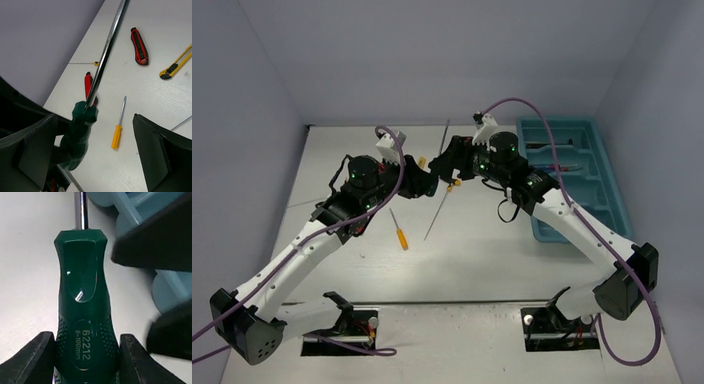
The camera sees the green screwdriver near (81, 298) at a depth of 0.132 metres.
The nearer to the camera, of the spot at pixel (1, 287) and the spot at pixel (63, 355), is the spot at pixel (63, 355).
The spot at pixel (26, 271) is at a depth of 0.479 metres.
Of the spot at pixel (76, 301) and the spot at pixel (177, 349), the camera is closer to the spot at pixel (177, 349).
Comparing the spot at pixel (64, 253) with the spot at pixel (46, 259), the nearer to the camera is the spot at pixel (64, 253).
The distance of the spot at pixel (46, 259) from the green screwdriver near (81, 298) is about 0.382 metres.
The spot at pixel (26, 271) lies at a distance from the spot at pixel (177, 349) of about 0.397 metres.
